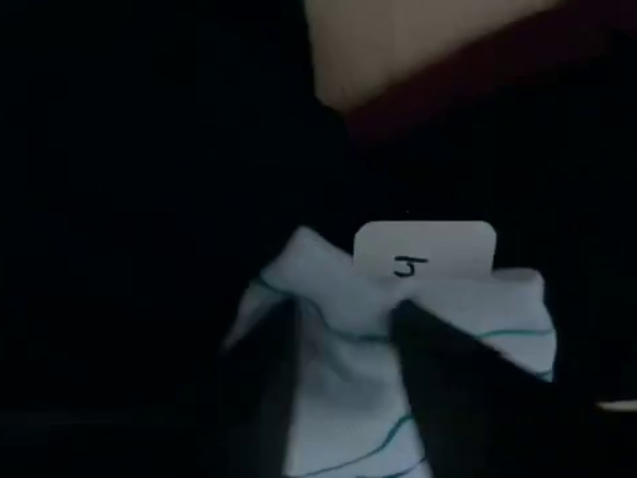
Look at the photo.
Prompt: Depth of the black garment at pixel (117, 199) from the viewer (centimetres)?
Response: About 10.6cm.

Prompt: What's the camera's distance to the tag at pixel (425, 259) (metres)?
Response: About 0.115m.

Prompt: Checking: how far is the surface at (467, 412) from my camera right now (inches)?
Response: About 2.6in.

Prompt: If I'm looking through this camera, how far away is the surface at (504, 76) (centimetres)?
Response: About 11.5cm.

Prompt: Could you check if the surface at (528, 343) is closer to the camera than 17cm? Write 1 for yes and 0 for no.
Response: 1

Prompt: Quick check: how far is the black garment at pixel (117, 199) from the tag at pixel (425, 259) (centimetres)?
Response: About 8.0cm.

